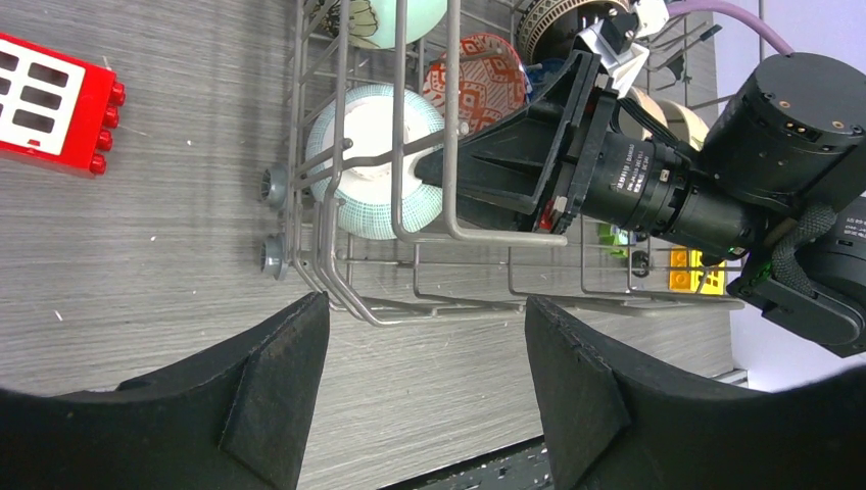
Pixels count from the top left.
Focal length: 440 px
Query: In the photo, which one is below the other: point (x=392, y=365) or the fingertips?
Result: point (x=392, y=365)
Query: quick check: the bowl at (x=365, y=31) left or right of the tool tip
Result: left
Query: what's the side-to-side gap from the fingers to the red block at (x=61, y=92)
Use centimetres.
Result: left 21 cm
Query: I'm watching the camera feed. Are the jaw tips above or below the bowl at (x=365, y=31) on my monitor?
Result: below
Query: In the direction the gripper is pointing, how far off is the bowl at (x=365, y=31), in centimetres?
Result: roughly 24 cm
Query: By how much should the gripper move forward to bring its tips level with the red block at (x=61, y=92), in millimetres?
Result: roughly 148 mm
